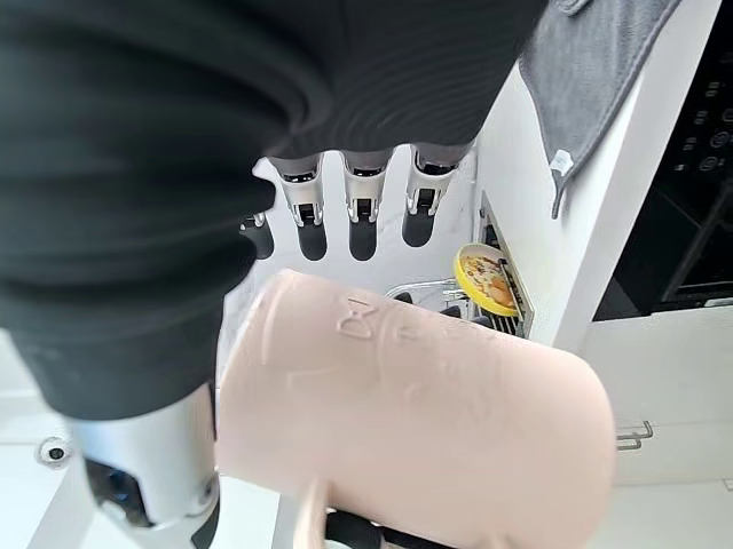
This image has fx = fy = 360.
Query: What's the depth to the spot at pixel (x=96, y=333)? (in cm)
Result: Somewhere near 5.2 cm.
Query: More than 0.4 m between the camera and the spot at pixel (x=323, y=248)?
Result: Nope
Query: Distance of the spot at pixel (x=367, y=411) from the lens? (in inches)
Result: I'd estimate 4.3 in.
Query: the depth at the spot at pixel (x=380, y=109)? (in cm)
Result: Around 7.4 cm.
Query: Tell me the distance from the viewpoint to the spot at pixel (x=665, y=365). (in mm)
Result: I'd estimate 610 mm.
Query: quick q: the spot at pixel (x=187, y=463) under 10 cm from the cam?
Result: Yep
